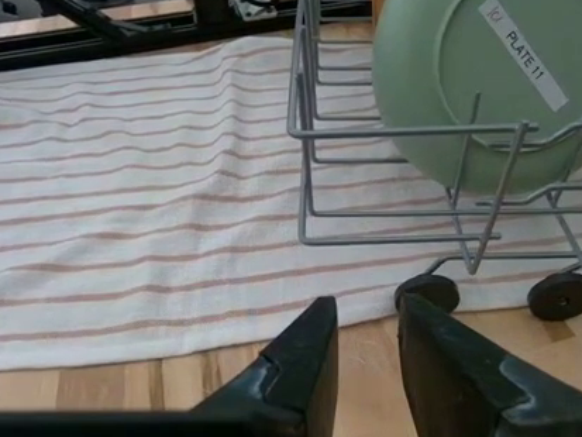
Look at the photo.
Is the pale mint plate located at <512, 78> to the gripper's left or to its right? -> Relative to my fingers, the pale mint plate located at <512, 78> is on my right.
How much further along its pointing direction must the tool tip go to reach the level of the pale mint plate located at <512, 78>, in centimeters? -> Depth-wise, along the approach, the pale mint plate located at <512, 78> lies in front of the fingers by 23.4 cm.
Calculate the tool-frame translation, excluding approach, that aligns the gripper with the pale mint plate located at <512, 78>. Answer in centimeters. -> To line the gripper up with the pale mint plate located at <512, 78> in its own frame, it should move 11.3 cm to the right and 5.6 cm up.
